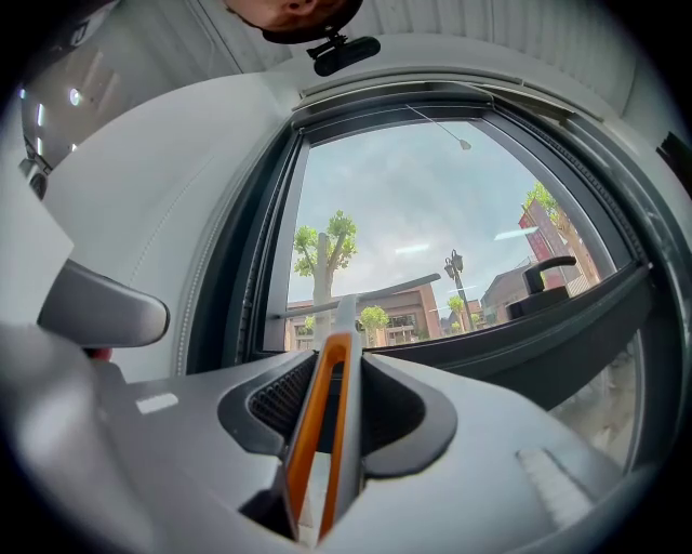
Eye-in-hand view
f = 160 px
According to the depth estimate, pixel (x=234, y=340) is 172mm from the camera.
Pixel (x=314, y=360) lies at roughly 102mm from the camera.
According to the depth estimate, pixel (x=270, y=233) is 274mm from the camera.
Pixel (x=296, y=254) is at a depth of 327mm.
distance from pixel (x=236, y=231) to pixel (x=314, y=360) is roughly 252mm
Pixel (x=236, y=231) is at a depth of 245mm.
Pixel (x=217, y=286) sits 198mm from the camera.
